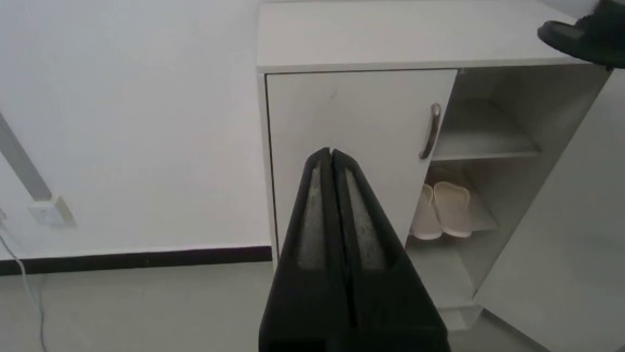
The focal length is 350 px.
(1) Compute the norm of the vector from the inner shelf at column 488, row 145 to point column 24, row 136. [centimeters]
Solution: 108.1 cm.
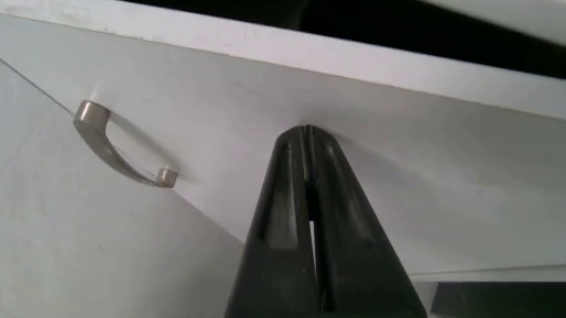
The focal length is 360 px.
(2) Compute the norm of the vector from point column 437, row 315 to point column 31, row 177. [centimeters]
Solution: 117.0 cm.
